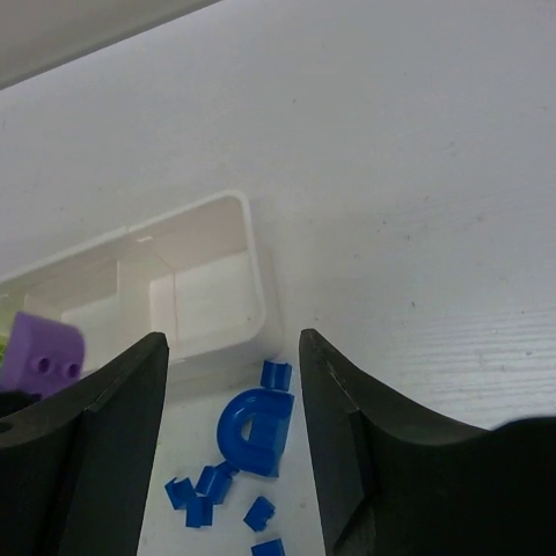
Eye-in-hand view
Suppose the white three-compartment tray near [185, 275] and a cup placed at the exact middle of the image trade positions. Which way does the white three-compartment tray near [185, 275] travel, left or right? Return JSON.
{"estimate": "right"}
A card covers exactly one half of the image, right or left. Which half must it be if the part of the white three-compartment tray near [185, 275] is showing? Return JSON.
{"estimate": "right"}
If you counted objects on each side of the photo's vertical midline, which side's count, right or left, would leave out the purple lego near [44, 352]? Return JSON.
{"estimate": "right"}
